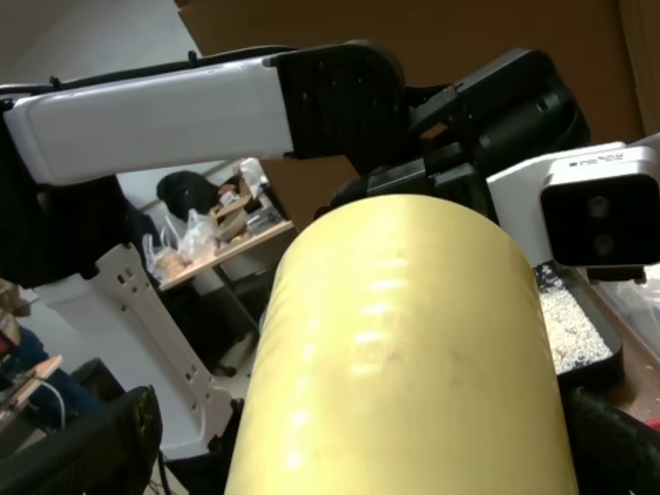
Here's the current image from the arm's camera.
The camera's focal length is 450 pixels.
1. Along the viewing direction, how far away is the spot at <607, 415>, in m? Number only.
0.076
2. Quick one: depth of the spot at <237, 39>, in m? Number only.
0.756
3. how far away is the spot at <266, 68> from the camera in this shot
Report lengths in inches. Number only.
9.5
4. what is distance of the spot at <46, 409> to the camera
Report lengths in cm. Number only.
150.7
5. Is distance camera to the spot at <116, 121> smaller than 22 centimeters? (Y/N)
N
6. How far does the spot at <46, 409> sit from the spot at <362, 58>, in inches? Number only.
67.1
